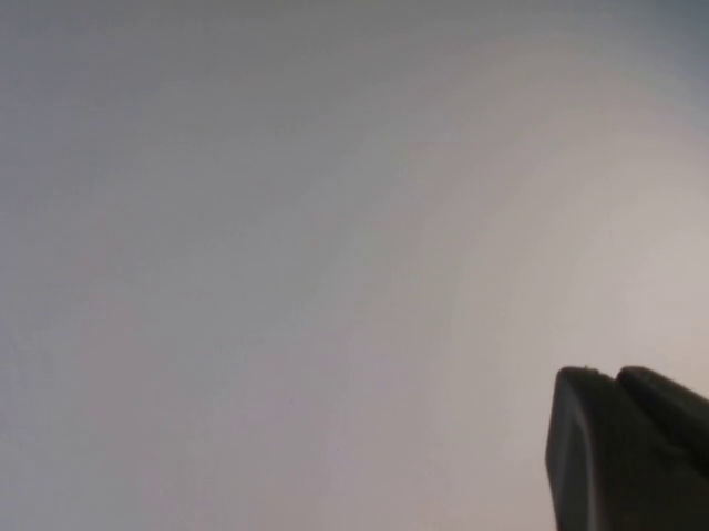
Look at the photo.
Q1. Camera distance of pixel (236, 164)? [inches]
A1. 16.8 inches

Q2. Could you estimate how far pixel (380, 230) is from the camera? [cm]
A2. 44.9 centimeters

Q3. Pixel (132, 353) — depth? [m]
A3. 0.400 meters

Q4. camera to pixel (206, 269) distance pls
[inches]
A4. 16.3 inches

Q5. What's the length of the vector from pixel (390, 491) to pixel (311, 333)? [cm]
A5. 11.3 centimeters

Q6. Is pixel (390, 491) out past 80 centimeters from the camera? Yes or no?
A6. no

